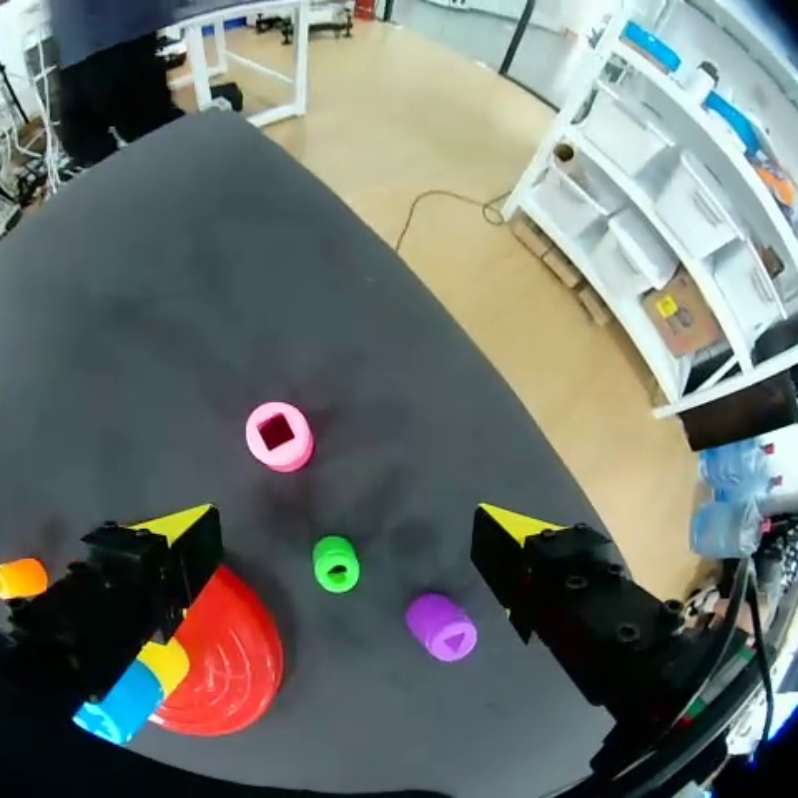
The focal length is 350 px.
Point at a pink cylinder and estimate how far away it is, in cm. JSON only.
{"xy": [276, 428], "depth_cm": 20.0}
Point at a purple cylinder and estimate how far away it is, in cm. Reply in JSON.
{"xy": [439, 624], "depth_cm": 17.5}
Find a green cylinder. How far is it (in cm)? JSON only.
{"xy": [336, 566], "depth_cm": 18.5}
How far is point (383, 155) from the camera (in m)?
1.322
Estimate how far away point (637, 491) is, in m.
1.032
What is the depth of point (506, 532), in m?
0.086
